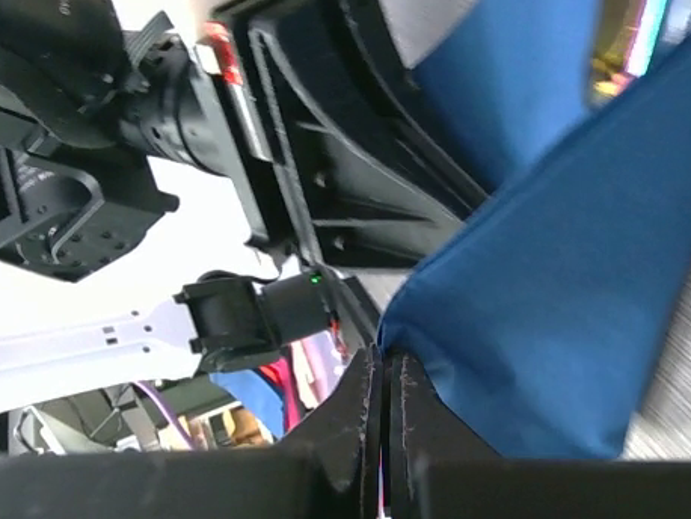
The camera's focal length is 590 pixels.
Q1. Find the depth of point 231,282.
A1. about 55.6 cm

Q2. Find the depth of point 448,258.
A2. about 13.6 cm

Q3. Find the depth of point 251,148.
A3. about 22.2 cm

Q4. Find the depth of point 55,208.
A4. about 28.3 cm

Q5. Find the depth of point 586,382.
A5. about 16.6 cm

